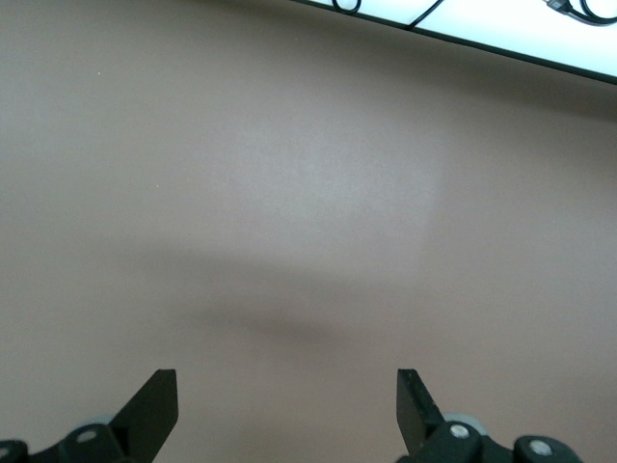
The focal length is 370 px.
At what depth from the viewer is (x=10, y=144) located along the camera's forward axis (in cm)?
50.2

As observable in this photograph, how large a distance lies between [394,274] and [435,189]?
13.4 centimetres

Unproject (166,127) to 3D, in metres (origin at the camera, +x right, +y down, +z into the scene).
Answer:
(-0.199, -0.148, 0.511)

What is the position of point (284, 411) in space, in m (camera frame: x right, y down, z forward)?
(-0.039, 0.255, 0.539)

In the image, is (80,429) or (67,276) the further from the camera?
(67,276)

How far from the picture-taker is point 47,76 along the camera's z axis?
49.9cm

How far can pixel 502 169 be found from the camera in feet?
1.76

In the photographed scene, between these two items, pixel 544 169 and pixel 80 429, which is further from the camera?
pixel 544 169

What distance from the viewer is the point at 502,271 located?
544mm

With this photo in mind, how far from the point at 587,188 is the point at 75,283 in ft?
2.45

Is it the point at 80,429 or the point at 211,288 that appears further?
the point at 211,288

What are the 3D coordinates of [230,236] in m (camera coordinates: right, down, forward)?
(-0.113, 0.002, 0.524)

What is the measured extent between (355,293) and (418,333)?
0.11 metres

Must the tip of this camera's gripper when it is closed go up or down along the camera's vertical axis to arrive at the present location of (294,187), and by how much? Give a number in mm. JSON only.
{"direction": "up", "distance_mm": 129}

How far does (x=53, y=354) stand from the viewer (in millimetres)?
520

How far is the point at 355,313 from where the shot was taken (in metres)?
0.54

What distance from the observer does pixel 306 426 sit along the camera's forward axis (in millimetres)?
542

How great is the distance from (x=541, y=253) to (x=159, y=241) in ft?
1.81

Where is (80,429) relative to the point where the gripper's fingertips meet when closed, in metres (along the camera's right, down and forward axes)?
(-0.055, -0.007, -0.059)

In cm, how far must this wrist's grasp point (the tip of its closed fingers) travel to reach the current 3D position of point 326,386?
40.8

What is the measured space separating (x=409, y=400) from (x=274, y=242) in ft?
1.34

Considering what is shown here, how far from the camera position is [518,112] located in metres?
0.53

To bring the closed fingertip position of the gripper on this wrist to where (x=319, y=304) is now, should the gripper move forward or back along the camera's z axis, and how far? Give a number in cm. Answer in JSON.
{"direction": "forward", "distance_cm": 37.0}

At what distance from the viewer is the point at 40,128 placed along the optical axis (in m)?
0.50

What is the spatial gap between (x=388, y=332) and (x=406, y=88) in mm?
348
